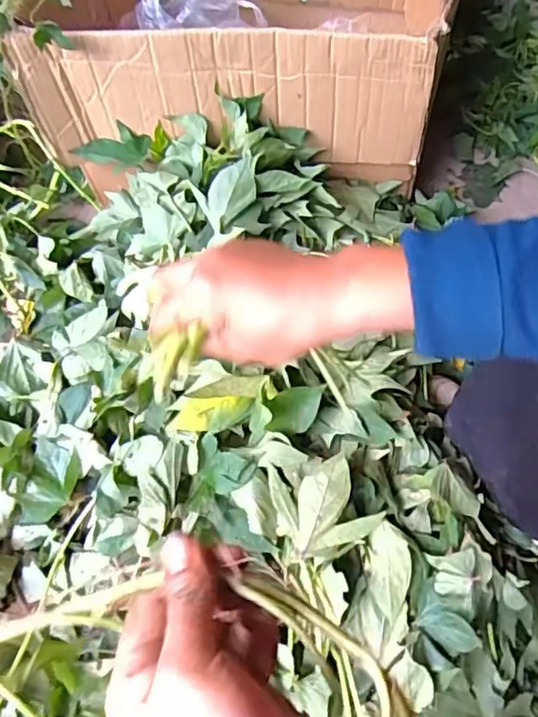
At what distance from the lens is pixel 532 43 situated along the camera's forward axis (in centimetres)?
105.2

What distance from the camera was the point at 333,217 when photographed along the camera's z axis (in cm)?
76.9

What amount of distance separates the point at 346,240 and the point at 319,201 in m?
0.066

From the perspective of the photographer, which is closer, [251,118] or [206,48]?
[206,48]

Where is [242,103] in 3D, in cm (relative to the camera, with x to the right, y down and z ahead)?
(-3.4, -33.5, 73.2)

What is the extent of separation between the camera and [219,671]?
0.221 meters

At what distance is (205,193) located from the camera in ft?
2.409

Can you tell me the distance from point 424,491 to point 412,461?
1.47 inches

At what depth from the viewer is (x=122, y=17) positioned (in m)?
0.895

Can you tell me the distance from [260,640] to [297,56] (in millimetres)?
646

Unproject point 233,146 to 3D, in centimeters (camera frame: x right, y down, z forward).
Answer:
(-4.6, -28.1, 74.8)

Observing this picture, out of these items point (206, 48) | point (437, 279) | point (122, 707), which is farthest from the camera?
point (206, 48)

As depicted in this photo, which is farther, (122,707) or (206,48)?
(206,48)

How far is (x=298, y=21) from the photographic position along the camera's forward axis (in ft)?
3.403

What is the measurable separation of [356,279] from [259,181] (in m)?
0.457

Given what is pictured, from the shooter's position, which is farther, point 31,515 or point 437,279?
point 31,515

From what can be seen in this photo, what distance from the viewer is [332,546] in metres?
0.582

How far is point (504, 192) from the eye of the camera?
3.276 feet

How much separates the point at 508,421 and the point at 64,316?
0.592m

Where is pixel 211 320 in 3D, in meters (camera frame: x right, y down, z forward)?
(-0.030, -0.021, 0.310)

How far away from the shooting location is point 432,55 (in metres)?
0.649

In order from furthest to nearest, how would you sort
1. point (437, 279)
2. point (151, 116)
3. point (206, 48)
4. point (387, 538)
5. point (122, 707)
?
point (151, 116)
point (206, 48)
point (387, 538)
point (437, 279)
point (122, 707)

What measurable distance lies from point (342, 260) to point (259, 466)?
328mm
